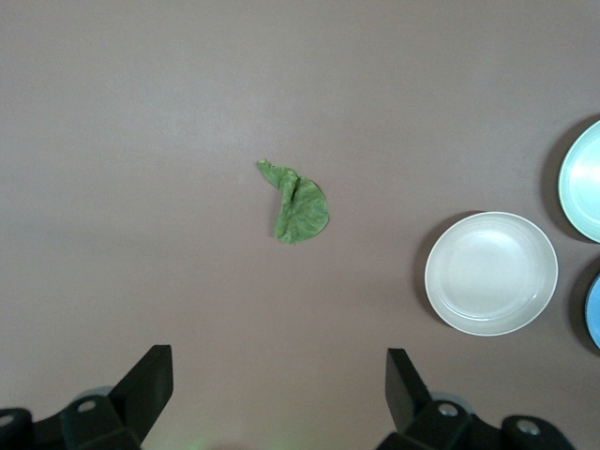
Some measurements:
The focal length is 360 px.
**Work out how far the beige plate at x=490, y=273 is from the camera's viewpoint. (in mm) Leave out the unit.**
571

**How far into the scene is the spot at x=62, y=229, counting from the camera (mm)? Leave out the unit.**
630

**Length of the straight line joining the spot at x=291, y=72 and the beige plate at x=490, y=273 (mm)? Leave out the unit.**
443

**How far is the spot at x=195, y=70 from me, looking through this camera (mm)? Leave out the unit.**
570

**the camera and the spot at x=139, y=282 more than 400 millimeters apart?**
Yep

